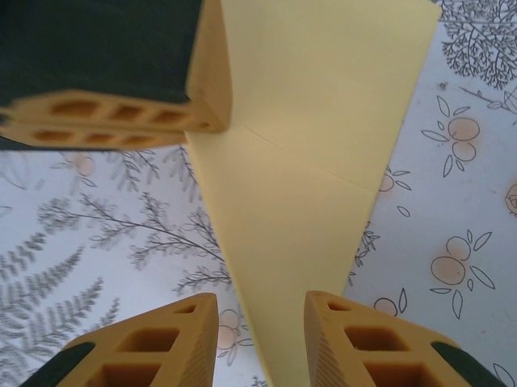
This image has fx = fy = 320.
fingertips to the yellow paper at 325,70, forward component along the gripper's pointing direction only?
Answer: Something like 3.6 inches.
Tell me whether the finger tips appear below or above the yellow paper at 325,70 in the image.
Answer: In the image, the finger tips are below the yellow paper at 325,70.
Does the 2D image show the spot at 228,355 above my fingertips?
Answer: No.
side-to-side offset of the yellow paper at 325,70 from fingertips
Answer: 1.2 inches right, more or less.
